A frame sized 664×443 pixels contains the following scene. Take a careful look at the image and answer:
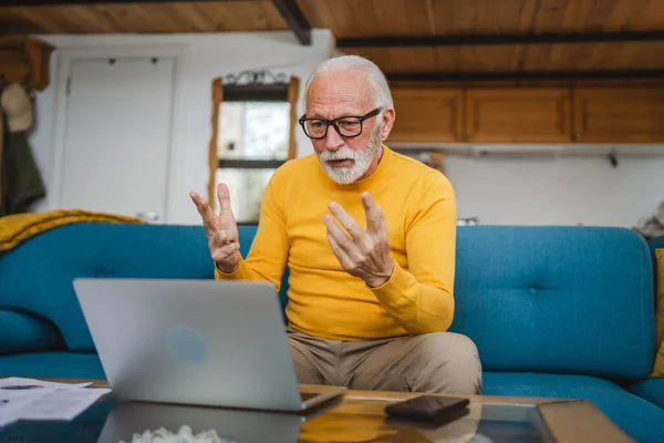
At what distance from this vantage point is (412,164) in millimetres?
1560

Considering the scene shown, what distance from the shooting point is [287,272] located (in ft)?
5.87

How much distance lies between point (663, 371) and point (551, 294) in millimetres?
337

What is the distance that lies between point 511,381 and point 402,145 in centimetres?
399

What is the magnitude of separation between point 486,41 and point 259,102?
1749mm

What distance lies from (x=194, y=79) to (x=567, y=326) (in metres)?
3.76

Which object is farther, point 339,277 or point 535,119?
point 535,119

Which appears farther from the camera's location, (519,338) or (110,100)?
(110,100)

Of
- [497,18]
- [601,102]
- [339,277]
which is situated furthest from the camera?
[601,102]

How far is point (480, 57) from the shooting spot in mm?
4895

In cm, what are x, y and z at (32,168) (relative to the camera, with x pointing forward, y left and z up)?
(455, 223, 39)

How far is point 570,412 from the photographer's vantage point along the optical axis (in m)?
0.82

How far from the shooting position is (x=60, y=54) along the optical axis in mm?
4883

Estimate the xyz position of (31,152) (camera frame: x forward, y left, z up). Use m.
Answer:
(4.69, 2.31, 0.53)

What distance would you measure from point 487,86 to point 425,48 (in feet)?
2.99

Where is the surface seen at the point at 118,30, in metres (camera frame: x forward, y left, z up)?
(4.76, 1.66, 1.49)

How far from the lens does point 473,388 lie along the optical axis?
1.15 metres

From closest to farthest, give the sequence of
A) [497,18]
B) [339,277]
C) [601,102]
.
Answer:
[339,277]
[497,18]
[601,102]

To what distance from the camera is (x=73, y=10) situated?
4.37 metres

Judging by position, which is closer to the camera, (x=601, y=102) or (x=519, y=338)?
(x=519, y=338)

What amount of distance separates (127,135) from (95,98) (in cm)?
42

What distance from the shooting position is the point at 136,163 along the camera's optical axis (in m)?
4.69

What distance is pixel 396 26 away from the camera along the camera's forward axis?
4.38 metres
